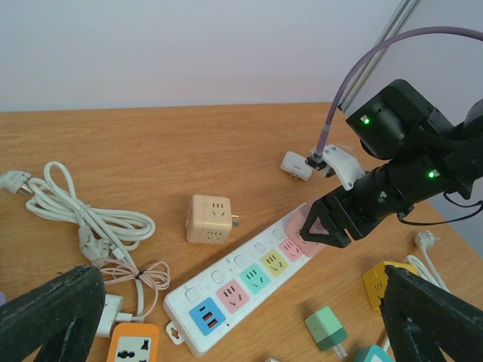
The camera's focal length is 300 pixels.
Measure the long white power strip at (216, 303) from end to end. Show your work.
Physical size ≈ 22.2 cm
Opposite edges: (169, 335), (300, 248)
Size in pixels = √((300 − 169)² + (335 − 248)²) = 157 px
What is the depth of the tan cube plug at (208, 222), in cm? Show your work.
Physical size ≈ 6.9 cm
Opposite edges: (208, 242), (210, 196)
Size in pixels = √((210 − 208)² + (242 − 196)²) = 46 px
Distance = focal length × physical size ÷ size in pixels = 300 × 6.9 ÷ 46 = 45.0 cm
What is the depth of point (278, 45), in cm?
65.9
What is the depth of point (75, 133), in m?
0.518
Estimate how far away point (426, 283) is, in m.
0.077
